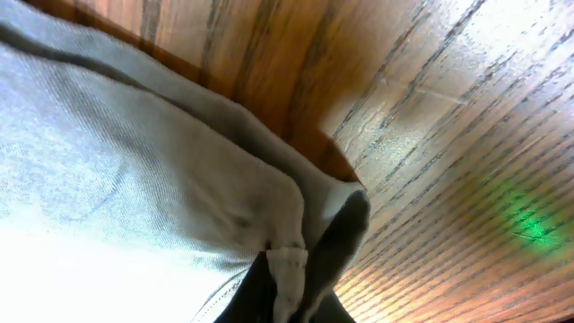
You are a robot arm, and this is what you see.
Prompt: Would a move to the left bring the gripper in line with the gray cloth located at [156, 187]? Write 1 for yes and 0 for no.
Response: 1

